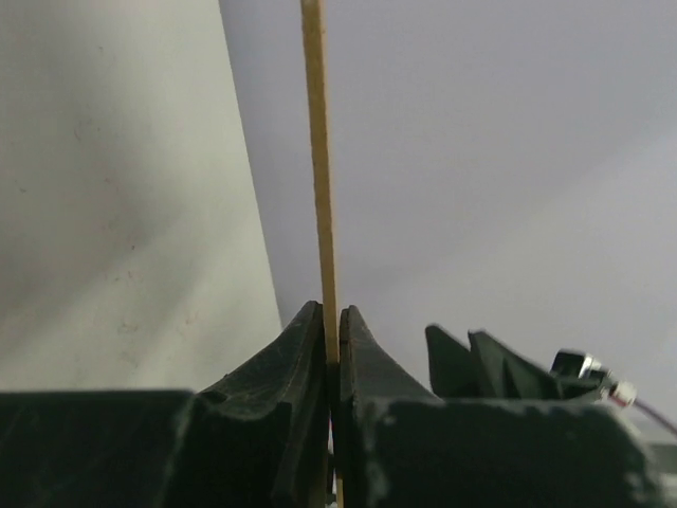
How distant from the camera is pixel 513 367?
381mm

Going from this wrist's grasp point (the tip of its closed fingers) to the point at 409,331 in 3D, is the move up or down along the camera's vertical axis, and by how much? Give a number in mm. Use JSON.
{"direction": "down", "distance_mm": 132}

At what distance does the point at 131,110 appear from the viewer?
19.37 inches

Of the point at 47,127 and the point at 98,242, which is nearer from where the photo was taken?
the point at 47,127

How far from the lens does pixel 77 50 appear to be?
1.394 ft

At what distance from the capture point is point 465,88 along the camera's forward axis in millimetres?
694

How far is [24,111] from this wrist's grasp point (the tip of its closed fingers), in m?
0.36

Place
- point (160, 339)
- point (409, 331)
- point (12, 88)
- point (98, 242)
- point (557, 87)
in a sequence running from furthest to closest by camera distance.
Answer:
point (409, 331) > point (557, 87) > point (160, 339) > point (98, 242) > point (12, 88)

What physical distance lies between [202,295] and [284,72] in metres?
0.38

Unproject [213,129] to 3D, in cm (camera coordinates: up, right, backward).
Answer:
(17.6, -17.7, -65.4)

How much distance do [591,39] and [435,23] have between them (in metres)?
0.22

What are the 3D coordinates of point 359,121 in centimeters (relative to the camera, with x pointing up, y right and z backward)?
(21.5, 3.4, -74.6)

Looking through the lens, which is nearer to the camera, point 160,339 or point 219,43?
point 160,339

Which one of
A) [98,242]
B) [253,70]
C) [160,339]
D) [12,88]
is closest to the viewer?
[12,88]

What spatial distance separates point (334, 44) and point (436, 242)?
36.3cm

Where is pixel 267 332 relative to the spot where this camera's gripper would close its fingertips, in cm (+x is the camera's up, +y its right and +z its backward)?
(-12.0, -12.4, -65.8)

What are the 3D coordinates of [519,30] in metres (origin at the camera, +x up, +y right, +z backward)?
(0.321, 0.261, -0.649)

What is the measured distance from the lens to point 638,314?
31.96 inches

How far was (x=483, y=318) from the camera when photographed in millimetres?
845

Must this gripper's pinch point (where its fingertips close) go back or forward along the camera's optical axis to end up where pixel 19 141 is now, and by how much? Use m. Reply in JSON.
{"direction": "forward", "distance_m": 0.218}

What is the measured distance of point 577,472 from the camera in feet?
0.10

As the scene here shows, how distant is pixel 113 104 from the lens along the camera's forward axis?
467mm

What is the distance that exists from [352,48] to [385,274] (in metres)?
0.39

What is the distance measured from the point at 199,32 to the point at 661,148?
0.70 m

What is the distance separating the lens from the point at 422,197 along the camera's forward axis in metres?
0.77

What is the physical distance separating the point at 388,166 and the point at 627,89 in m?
0.37

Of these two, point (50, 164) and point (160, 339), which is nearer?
point (50, 164)
